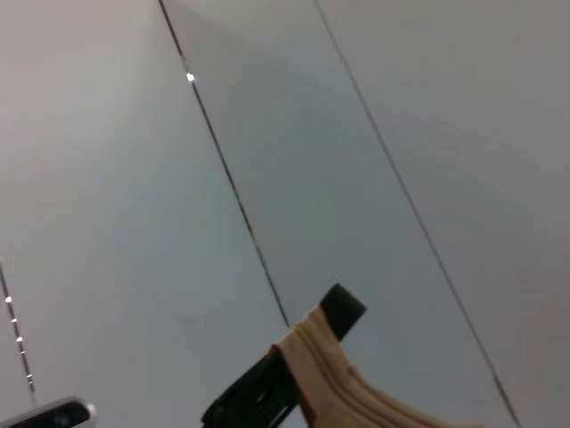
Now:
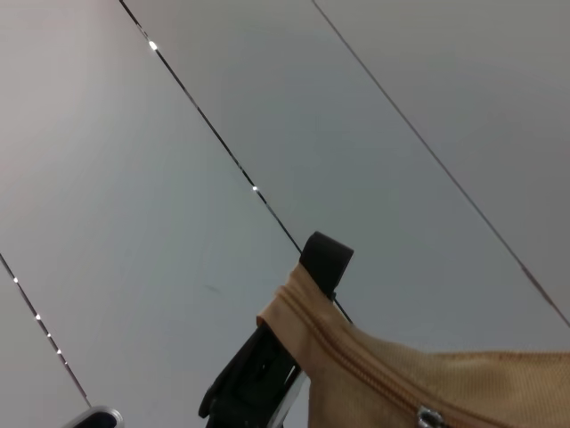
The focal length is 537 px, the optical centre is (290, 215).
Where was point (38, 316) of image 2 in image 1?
[9, 299]
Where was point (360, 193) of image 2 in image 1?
[353, 264]
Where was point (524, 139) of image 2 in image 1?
[520, 254]
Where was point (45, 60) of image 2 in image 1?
[90, 62]
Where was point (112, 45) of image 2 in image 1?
[156, 65]
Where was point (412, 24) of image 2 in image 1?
[442, 124]
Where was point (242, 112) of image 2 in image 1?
[261, 159]
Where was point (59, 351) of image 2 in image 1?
[19, 341]
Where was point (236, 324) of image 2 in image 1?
[198, 359]
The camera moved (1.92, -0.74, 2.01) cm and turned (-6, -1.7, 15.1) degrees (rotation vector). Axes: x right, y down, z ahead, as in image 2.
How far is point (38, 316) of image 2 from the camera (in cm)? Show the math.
Same point in image 1: (9, 299)
Lens distortion: small
Corrected for the turn = (9, 299) rotated by (6, 1.7, -15.1) degrees = (57, 308)
Parallax in x = 57 − 38 = 19 px
Pixels from centre = 57 − 290 = -233 px
Depth = (focal length × move right − pixels from centre × move ahead) ÷ parallax = (537 × 1.92 − (-233) × 2.01) ÷ 19 = (1031.04 − (-468.33)) ÷ 19 = 1499.37 ÷ 19 = 78.9 cm
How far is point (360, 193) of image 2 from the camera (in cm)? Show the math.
Same point in image 1: (353, 264)
Lens distortion: small
Corrected for the turn = (353, 264) rotated by (6, 1.7, -15.1) degrees = (372, 188)
Parallax in x = 372 − 360 = 12 px
Pixels from centre = 372 − 290 = 82 px
Depth = (focal length × move right − pixels from centre × move ahead) ÷ parallax = (537 × 1.92 − 82 × 2.01) ÷ 12 = (1031.04 − 164.82) ÷ 12 = 866.22 ÷ 12 = 72.2 cm
